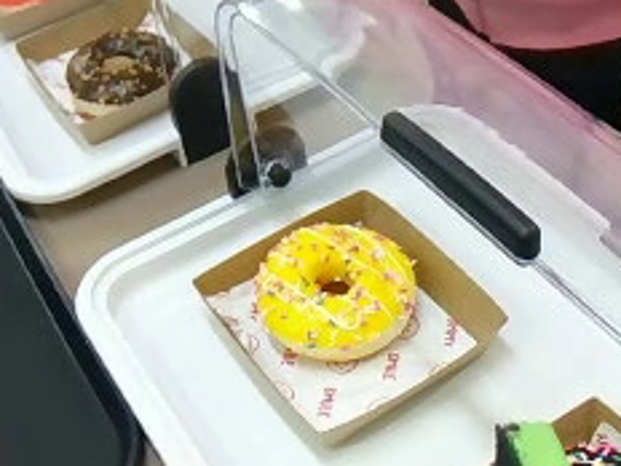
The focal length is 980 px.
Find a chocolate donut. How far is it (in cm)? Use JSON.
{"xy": [119, 68], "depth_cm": 73.8}
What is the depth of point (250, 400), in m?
0.538
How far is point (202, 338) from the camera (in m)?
0.573
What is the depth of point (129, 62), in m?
0.743
